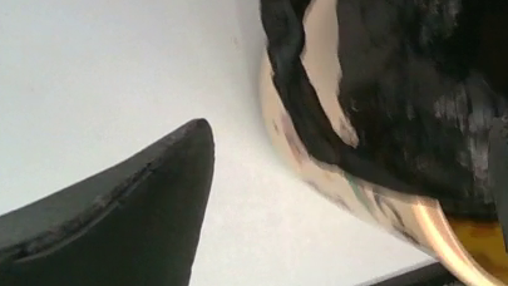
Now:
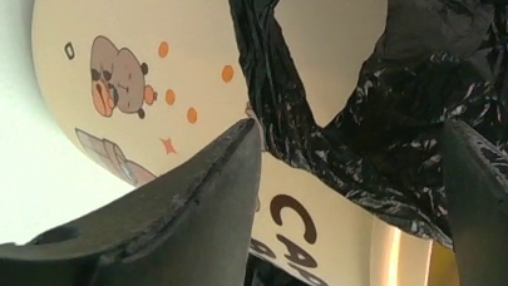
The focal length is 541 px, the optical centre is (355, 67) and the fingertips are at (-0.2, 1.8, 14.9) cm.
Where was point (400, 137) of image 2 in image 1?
[385, 138]
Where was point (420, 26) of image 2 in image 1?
[361, 66]
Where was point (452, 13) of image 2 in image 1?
[374, 48]
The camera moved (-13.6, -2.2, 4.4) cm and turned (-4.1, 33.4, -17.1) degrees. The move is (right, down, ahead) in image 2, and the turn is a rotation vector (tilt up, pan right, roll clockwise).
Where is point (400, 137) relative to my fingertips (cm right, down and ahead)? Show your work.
Match in image 1: (385, 138)
Lens distortion: small
Without the rotation = (385, 138) rotated by (4.1, -33.4, 17.1) degrees = (25, 60)
Shift in x = 25 − 400 = -375 px
Pixels from centre = 25 − 355 = -330 px
Depth = (focal length × move right − pixels from centre × move ahead) ÷ shift = (541 × (-13.6) − (-330) × 4.4) ÷ (-375) = (-7357.6 − (-1452)) ÷ (-375) = -5905.6 ÷ (-375) = 15.7 cm
Right of the camera = (x − centre x) × depth ÷ focal length = (400 − 355) × 15.7 ÷ 541 = 1.3 cm
Down from the camera = (y − centre y) × depth ÷ focal length = (137 − 67) × 15.7 ÷ 541 = 2.0 cm
From the fingertips = (right, down, depth) − fingertips = (1.3, 2.0, 15.7) − (-0.2, 1.8, 14.9) = (1.5, 0.2, 0.8) cm
Between the fingers? yes
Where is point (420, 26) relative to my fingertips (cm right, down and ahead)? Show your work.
Match in image 1: (361, 66)
Lens distortion: small
Without the rotation = (361, 66) rotated by (4.1, -33.4, 17.1) degrees = (19, -29)
Shift in x = 19 − 420 = -401 px
Pixels from centre = 19 − 355 = -336 px
Depth = (focal length × move right − pixels from centre × move ahead) ÷ shift = (541 × (-13.6) − (-336) × 4.4) ÷ (-401) = (-7357.6 − (-1478.4)) ÷ (-401) = -5879.2 ÷ (-401) = 14.7 cm
Right of the camera = (x − centre x) × depth ÷ focal length = (420 − 355) × 14.7 ÷ 541 = 1.8 cm
Down from the camera = (y − centre y) × depth ÷ focal length = (26 − 67) × 14.7 ÷ 541 = -1.1 cm
From the fingertips = (right, down, depth) − fingertips = (1.8, -1.1, 14.7) − (-0.2, 1.8, 14.9) = (2.0, -2.9, -0.2) cm
Between the fingers? no
